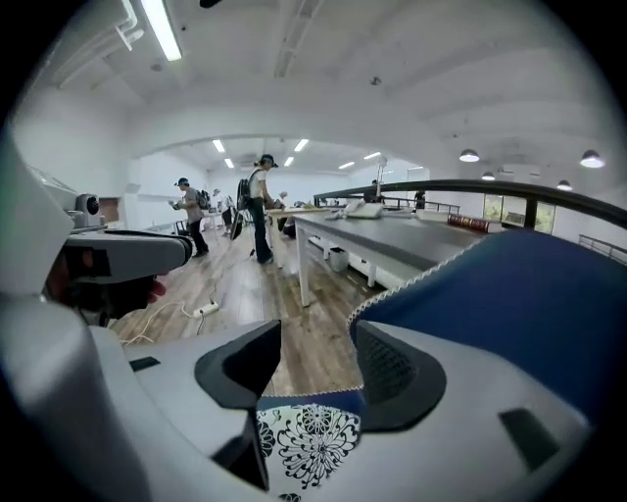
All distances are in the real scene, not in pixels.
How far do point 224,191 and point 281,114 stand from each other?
4.883 metres

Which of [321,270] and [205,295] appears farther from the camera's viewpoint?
[321,270]

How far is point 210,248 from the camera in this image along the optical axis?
10.306 feet

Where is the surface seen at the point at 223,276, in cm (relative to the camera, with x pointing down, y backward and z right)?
(34.5, -177.3, -121.8)

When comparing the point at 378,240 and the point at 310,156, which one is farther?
the point at 310,156

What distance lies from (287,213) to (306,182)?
446.0 centimetres

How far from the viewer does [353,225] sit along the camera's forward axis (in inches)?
19.48

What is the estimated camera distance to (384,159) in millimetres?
874

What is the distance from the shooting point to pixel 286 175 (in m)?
5.413

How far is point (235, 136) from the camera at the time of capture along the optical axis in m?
2.087

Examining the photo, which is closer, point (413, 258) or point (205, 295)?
point (413, 258)

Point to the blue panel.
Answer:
(519,315)

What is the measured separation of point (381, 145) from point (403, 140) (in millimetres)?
867

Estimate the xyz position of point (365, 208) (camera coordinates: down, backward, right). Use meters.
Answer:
(-0.235, -0.776, 0.277)

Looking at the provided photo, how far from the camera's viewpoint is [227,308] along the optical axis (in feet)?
3.903

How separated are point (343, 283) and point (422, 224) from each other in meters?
1.091

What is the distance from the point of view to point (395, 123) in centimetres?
290.8

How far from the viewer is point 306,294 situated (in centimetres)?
119.3
